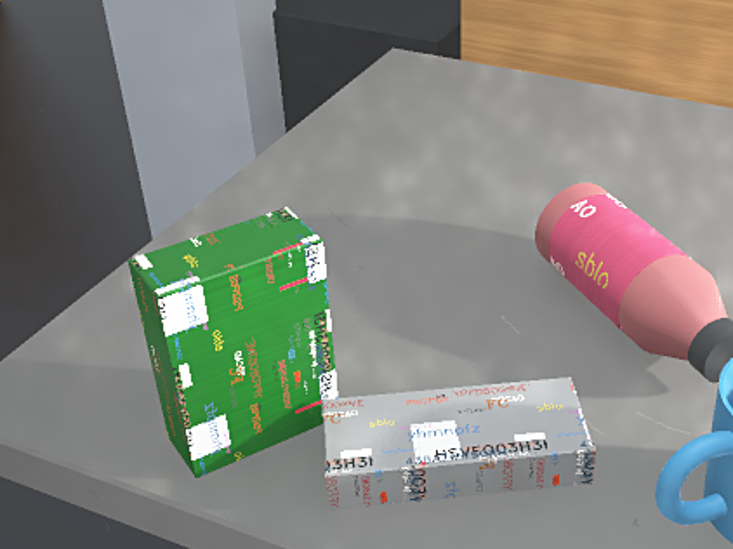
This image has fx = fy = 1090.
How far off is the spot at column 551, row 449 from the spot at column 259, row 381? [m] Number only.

0.136

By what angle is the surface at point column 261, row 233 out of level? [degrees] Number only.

0

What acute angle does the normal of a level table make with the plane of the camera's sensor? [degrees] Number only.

34

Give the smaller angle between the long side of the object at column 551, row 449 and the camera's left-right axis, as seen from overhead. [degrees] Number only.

4

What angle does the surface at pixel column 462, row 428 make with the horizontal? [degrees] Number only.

0

